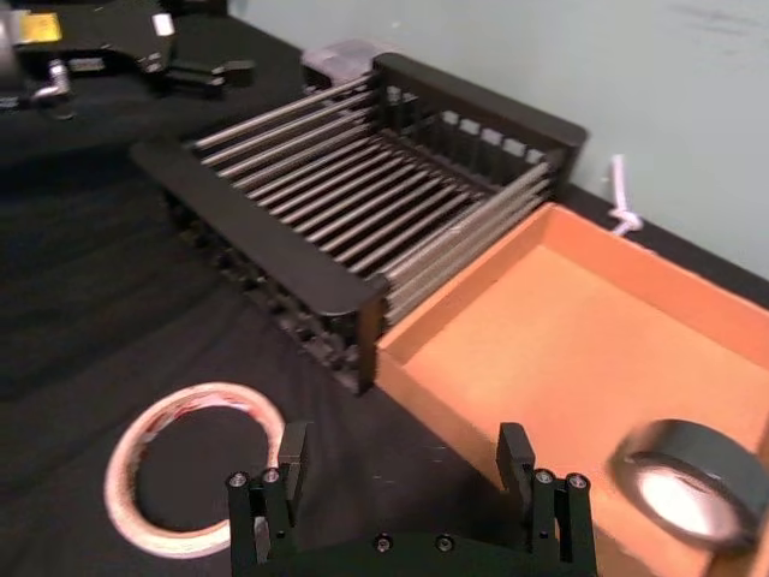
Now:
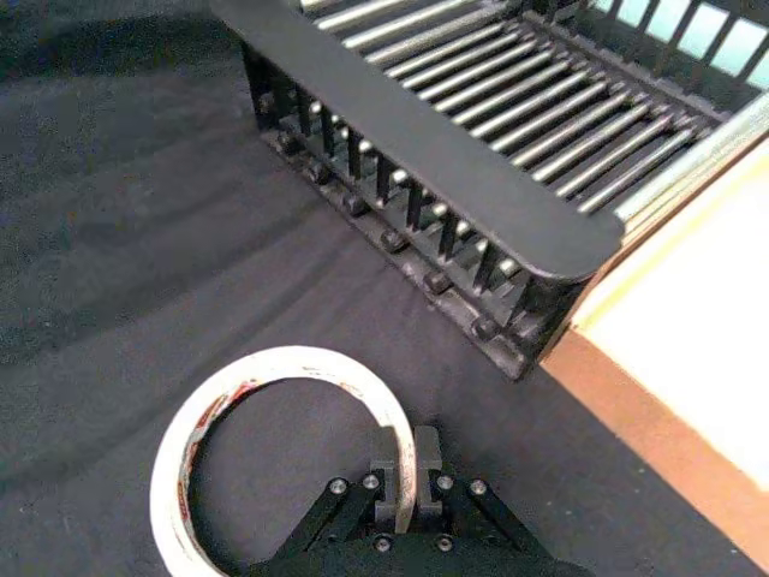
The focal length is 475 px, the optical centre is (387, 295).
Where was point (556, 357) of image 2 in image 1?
[381, 374]
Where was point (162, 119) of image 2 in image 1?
[99, 227]
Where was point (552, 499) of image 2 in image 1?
[377, 471]
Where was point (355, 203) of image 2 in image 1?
[245, 280]
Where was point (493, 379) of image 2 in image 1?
[343, 395]
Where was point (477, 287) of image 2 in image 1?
[325, 332]
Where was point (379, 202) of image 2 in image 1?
[259, 279]
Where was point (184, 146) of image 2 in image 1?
[117, 246]
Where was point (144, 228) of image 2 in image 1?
[84, 311]
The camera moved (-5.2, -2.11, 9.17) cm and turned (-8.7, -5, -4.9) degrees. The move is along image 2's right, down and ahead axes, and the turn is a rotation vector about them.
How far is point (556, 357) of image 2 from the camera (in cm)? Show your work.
Same point in image 1: (381, 374)
Lens distortion: small
Without the rotation = (381, 374) rotated by (8.7, 5, 4.9) degrees = (419, 302)
Parallax in x = 419 - 556 = -137 px
Pixels from centre = 419 - 387 = 32 px
Depth = (focal length × move right - pixels from centre × move ahead) / parallax = (475 × (-5.2) - 32 × 9.17) / (-137) = (-2470 - 293.44) / (-137) = -2763.44 / (-137) = 20.2 cm
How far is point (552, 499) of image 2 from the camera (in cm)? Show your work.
Same point in image 1: (377, 471)
Lens distortion: small
Without the rotation = (377, 471) rotated by (8.7, 5, 4.9) degrees = (407, 393)
Parallax in x = 407 - 552 = -145 px
Pixels from centre = 407 - 387 = 20 px
Depth = (focal length × move right - pixels from centre × move ahead) / parallax = (475 × (-5.2) - 20 × 9.17) / (-145) = (-2470 - 183.4) / (-145) = -2653.4 / (-145) = 18.3 cm
